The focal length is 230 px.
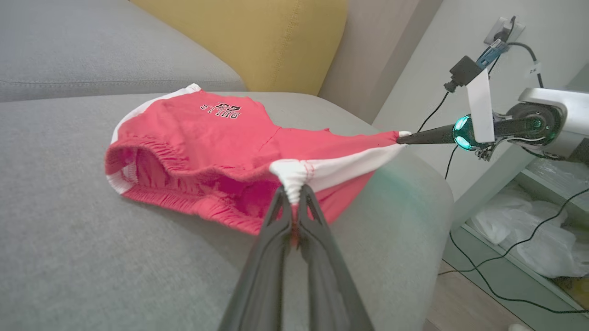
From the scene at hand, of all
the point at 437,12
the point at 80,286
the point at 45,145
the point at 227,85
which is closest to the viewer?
the point at 80,286

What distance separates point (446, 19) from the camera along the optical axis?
84.6cm

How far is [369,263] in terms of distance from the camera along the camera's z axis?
0.252m

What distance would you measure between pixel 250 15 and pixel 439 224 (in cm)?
74.6

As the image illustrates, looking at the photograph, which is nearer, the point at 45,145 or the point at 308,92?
the point at 45,145

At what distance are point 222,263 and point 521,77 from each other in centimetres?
115.0

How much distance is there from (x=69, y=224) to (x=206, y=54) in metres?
0.689

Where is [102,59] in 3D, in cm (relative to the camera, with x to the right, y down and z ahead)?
(-38.7, -23.4, 43.2)

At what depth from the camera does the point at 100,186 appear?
18.5cm

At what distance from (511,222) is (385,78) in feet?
2.238

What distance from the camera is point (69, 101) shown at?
27.6cm

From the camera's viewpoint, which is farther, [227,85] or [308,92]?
[308,92]

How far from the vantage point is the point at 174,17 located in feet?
2.955

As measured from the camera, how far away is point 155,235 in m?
0.172

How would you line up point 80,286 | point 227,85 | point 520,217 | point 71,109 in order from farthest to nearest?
1. point 520,217
2. point 227,85
3. point 71,109
4. point 80,286

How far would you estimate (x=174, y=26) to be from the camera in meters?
0.907

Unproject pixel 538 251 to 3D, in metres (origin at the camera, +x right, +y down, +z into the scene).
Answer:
(0.790, 0.246, 0.683)

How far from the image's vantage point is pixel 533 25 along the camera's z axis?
71.0 centimetres

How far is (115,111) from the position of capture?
0.281 m

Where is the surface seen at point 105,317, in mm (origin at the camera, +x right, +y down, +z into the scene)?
(-112, 84, 126)

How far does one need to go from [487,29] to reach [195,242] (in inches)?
45.86

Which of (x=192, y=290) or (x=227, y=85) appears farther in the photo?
(x=227, y=85)

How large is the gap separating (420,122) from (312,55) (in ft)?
1.964
